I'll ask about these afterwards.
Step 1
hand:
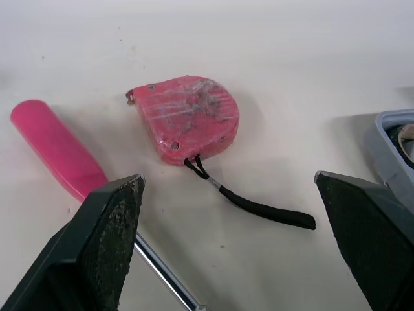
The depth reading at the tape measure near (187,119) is 14.2 cm.
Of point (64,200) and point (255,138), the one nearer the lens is point (64,200).
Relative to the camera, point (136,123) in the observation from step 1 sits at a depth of 15.5 cm.
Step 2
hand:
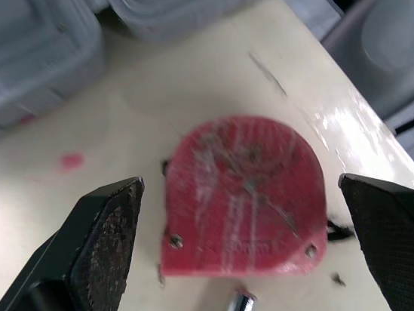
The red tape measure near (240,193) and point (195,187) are 1.5 cm apart.
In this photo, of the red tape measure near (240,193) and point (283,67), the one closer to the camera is the red tape measure near (240,193).
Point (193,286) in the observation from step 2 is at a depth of 10.5 cm.
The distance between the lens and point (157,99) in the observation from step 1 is 14.7 cm.
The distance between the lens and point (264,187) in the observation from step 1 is 14.0 cm.
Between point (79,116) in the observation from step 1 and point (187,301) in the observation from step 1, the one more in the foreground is point (187,301) in the observation from step 1.
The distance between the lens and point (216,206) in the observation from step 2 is 9.4 cm.
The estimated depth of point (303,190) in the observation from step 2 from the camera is 9.5 cm.
